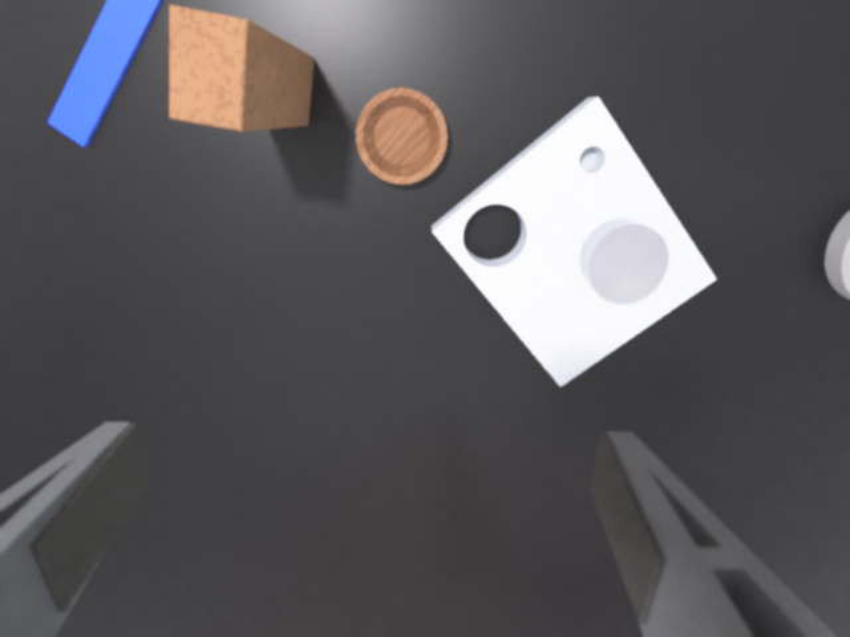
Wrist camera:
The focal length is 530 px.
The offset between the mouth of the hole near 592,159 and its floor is 0.018m.
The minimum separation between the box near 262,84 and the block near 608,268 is 0.110m.
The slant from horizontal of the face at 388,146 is 0 degrees.
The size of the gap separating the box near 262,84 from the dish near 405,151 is 0.034m.
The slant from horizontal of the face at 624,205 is 0 degrees.
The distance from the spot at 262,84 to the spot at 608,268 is 0.242m.
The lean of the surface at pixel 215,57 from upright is 90 degrees.
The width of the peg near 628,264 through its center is 0.054m.
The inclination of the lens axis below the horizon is 69 degrees.
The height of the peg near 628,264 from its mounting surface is 0.022m.
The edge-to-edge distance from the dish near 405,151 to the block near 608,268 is 0.031m.
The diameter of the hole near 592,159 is 0.018m.
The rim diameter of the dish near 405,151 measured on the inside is 0.051m.
